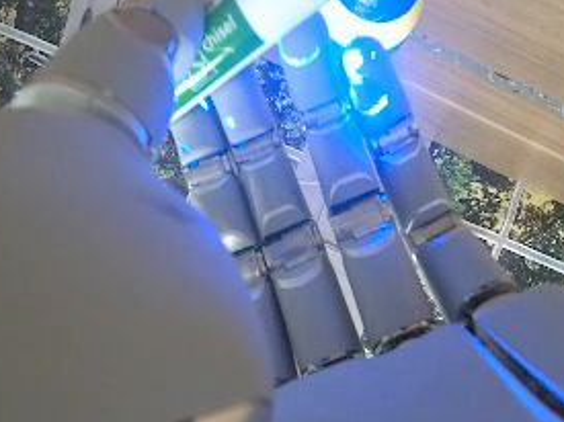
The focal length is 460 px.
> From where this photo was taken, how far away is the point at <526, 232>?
~55.6 cm
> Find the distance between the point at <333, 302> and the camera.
~12.7 cm
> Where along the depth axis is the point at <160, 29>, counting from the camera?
~10.2 cm
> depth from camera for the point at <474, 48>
~28.6 cm
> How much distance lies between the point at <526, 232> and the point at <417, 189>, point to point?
~51.0 cm
